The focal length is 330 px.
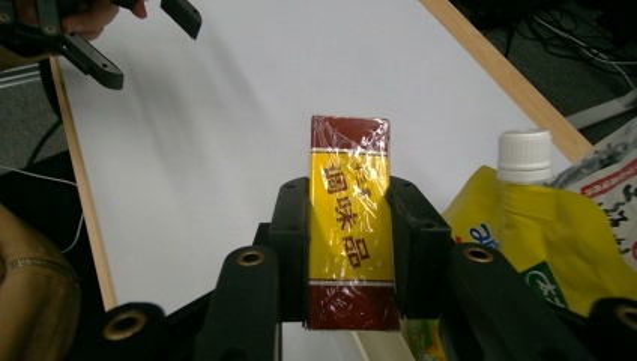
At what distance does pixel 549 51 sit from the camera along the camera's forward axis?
153.4cm

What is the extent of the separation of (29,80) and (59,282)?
129.3cm

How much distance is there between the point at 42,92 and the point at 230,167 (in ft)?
4.166

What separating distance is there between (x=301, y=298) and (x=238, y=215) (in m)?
0.253

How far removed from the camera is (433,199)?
350mm

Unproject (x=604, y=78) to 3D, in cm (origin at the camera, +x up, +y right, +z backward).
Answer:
(47.2, 132.0, -148.7)

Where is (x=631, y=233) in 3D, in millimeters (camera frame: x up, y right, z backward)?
(-29, 172, -178)

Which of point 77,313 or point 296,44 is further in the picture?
point 296,44

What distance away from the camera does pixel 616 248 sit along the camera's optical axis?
10.5 cm

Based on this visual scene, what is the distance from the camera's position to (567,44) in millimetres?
1570

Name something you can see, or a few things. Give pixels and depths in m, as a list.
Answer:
- yellow pouch [552,241]: 0.129 m

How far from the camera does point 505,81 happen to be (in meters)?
0.463

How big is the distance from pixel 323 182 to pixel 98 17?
293 millimetres

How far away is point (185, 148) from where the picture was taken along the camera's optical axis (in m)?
0.349

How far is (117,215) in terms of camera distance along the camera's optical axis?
0.308m

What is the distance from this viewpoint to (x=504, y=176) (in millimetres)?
140

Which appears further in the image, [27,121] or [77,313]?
[27,121]

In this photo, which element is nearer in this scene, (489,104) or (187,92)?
(187,92)
